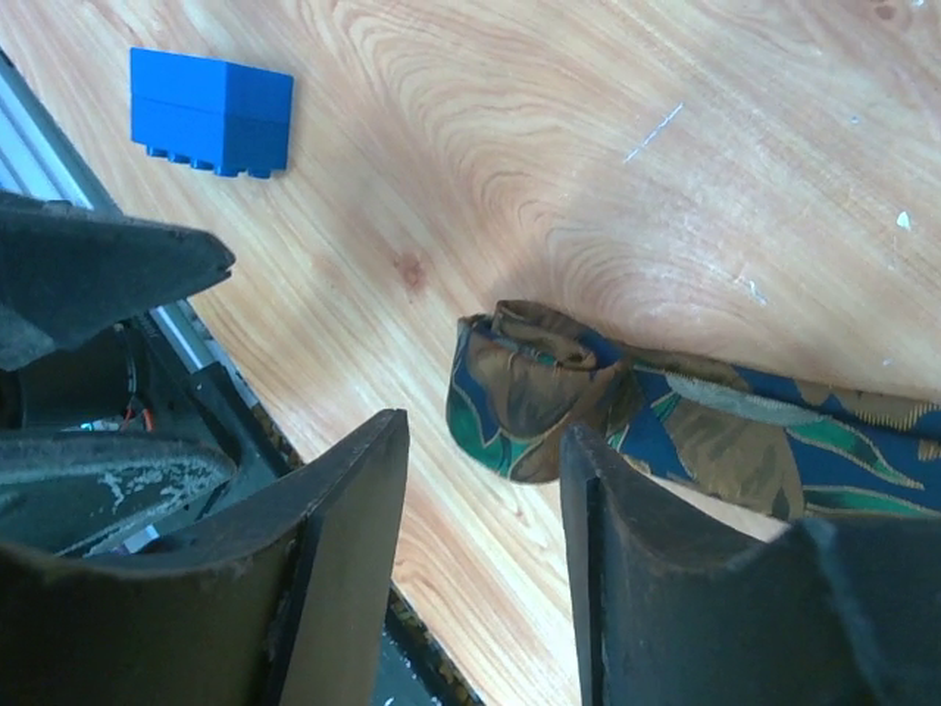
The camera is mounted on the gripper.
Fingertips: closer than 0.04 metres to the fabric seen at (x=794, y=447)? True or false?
False.
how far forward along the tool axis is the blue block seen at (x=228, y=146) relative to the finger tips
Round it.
0.14 metres.
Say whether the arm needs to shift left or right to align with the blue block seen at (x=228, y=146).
Left.
